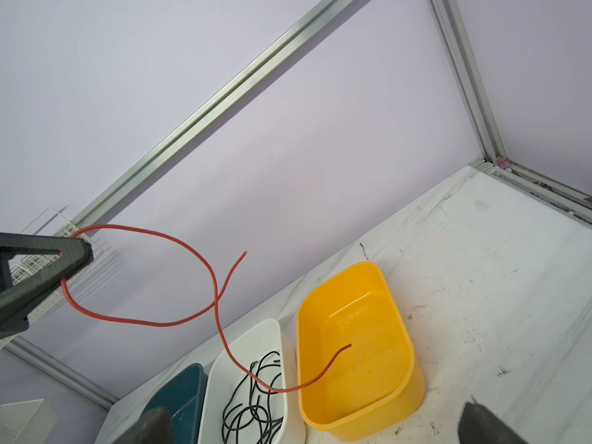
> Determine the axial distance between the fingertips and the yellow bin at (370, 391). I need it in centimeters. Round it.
23 cm
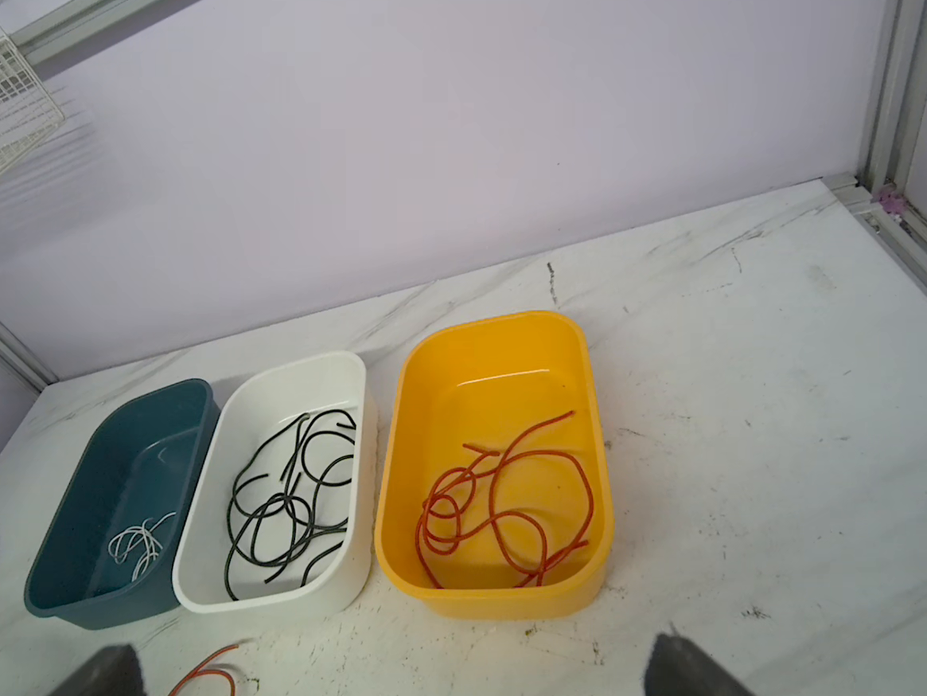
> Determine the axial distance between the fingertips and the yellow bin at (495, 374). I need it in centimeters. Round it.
40 cm
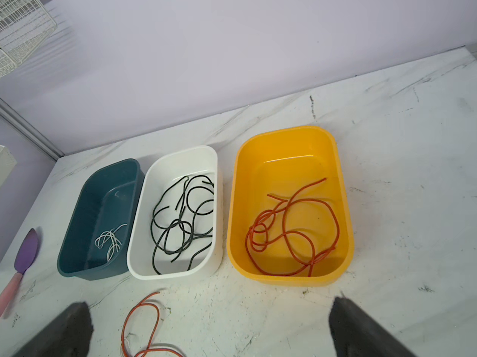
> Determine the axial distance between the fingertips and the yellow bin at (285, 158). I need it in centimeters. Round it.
38 cm
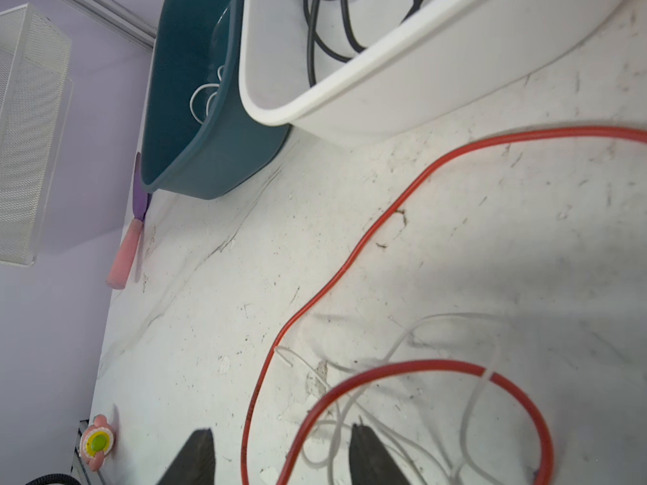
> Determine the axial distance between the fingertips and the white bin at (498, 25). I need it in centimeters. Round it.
5 cm
